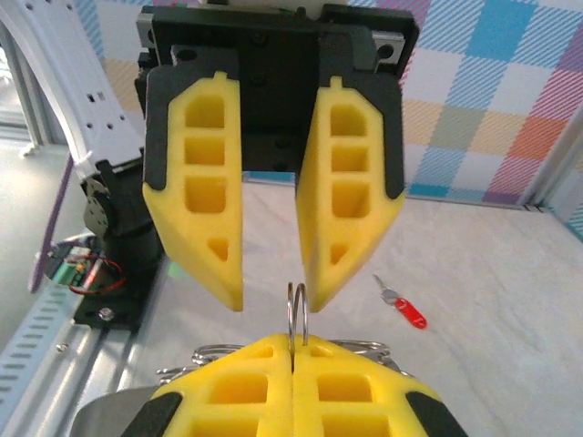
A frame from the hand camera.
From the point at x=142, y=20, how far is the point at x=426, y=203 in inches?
26 inches
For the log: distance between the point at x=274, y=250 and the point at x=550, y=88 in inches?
24 inches
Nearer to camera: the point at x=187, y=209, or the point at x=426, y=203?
the point at x=187, y=209
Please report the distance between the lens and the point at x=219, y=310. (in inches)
17 inches
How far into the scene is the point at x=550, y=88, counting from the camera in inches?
26 inches
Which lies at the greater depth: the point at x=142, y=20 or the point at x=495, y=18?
the point at x=495, y=18
